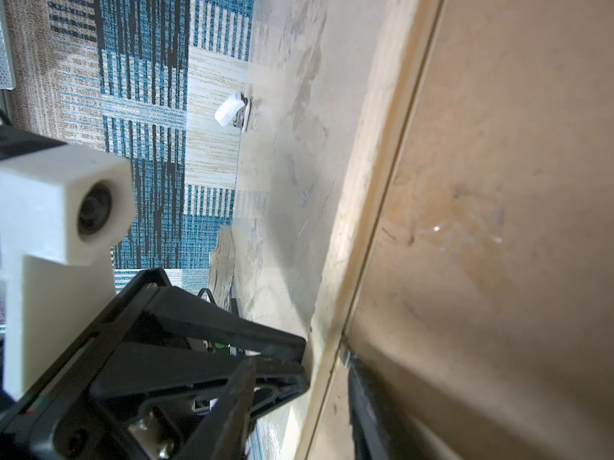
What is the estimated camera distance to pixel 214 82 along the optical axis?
513mm

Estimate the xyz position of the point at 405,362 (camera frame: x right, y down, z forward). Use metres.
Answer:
(0.029, 0.037, 0.078)

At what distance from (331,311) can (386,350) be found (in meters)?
0.03

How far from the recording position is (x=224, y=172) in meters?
0.59

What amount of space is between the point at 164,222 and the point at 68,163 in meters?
0.57

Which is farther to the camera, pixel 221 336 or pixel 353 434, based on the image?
pixel 221 336

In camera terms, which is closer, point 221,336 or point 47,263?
point 47,263

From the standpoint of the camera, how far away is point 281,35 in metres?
0.25

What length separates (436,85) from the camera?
0.228 feet

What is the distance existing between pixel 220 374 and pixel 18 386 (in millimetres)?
71

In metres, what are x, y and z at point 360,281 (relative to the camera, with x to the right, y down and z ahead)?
(0.020, 0.018, 0.098)

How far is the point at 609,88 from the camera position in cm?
4.3

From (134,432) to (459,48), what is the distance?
164 millimetres

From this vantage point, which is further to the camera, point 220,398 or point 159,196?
point 159,196

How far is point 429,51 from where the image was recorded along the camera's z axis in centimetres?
7.1

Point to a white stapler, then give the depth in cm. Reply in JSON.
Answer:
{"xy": [230, 110], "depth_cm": 39.2}

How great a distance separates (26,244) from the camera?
0.07 metres

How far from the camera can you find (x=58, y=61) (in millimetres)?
426
